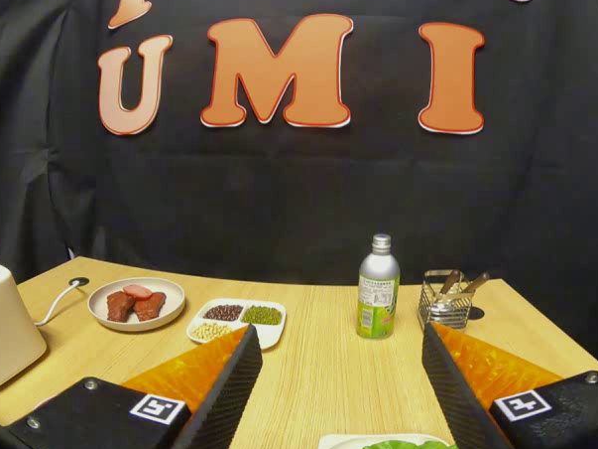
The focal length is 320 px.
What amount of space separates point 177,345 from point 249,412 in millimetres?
195

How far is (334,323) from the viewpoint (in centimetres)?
55.8

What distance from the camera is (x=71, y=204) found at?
975 mm

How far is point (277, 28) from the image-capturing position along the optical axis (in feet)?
2.279

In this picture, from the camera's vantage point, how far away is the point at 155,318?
0.529 meters

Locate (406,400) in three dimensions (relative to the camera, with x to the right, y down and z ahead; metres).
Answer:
(0.127, 0.267, 0.349)

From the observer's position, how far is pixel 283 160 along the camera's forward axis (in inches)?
30.56

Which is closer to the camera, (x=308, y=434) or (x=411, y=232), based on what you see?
(x=308, y=434)

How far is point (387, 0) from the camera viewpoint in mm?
625

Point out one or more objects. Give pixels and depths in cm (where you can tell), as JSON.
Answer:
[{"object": "upright metal bottle", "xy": [379, 289], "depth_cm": 47.9}, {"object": "wooden table", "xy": [315, 392], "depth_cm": 38.0}, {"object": "white divided dish", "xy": [235, 320], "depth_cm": 54.3}, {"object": "round plate", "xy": [137, 317], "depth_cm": 53.2}, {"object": "small wire holder", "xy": [444, 301]}]

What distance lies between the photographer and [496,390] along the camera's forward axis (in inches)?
3.04

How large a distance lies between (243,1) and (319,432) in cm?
105.9

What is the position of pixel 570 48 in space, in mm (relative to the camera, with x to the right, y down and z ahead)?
(753, -561, 539)

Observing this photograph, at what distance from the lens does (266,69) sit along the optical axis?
72.2 centimetres

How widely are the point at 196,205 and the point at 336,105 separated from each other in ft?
1.540

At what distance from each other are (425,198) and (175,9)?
964 millimetres

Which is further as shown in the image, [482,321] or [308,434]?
[482,321]
